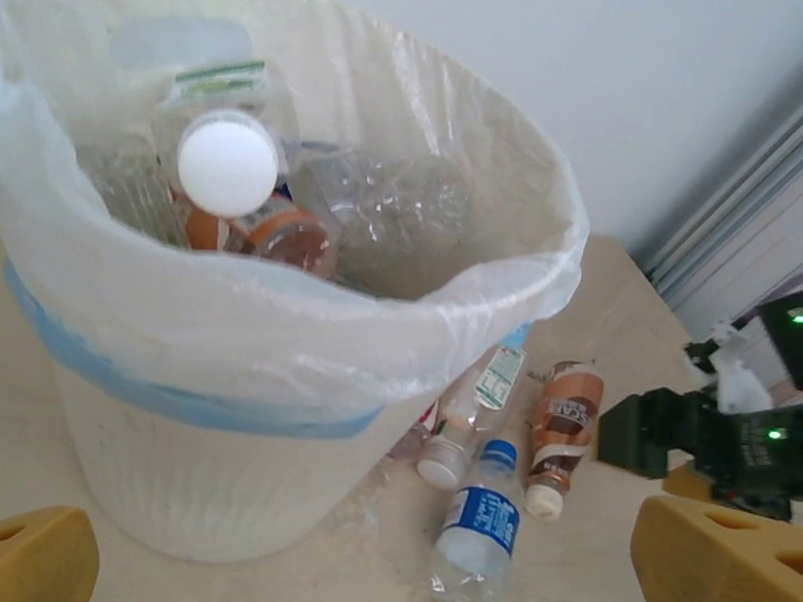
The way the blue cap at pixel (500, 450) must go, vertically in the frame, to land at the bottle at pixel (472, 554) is down.
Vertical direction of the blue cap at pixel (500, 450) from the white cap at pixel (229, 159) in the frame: down
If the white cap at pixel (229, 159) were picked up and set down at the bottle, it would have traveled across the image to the right.
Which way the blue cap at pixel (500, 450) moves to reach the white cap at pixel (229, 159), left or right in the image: left.
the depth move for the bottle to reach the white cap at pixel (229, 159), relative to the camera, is closer
